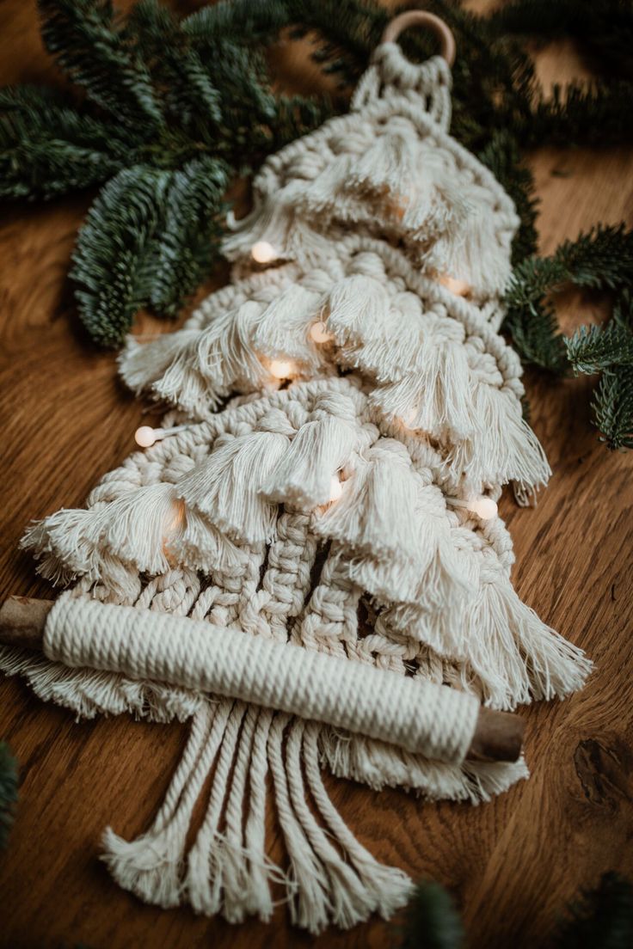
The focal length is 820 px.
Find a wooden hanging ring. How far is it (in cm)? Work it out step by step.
Location: (422, 21)
Opposite edges: (390, 20), (454, 41)
Apparent size = √((454 - 390)² + (41 - 20)²) = 67 px
Real size ≈ 4.2 cm
Depth = focal length · real size / apparent size = 820 · 4.2 / 67 = 51.4 cm
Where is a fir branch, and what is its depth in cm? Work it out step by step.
Location: (146, 244)
Opposite edges: (85, 326), (209, 158)
Apparent size = √((209 - 85)² + (326 - 158)²) = 209 px
Real size ≈ 12.6 cm
Depth = focal length · real size / apparent size = 820 · 12.6 / 209 = 49.4 cm
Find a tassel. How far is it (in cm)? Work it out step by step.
Location: (298, 845)
Opposite edges: (275, 715), (315, 932)
Apparent size = √((315 - 275)² + (932 - 715)²) = 221 px
Real size ≈ 10.7 cm
Depth = focal length · real size / apparent size = 820 · 10.7 / 221 = 39.7 cm
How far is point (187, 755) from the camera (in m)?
0.422
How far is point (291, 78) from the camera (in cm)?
57.1
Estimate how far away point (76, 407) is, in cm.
49.9
